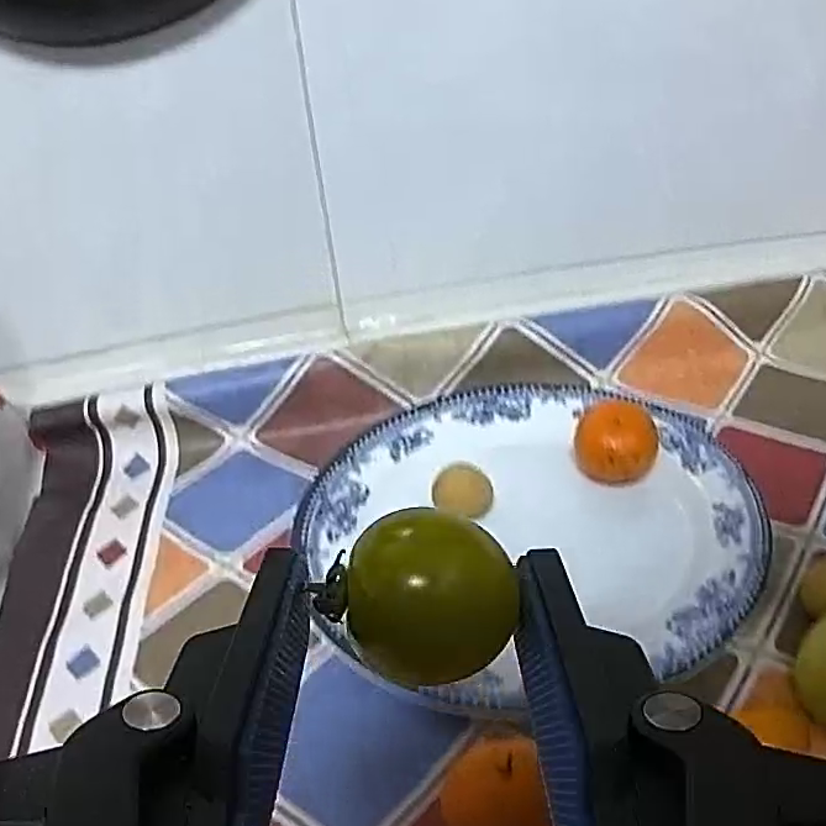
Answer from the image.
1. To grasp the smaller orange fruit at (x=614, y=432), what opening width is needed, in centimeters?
Roughly 4.3 cm
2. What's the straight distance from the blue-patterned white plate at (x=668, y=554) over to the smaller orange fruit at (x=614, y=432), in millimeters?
Roughly 66 mm
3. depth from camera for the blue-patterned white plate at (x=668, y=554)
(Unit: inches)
Roughly 12.6 in
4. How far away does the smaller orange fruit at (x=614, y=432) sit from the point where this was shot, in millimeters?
Roughly 356 mm
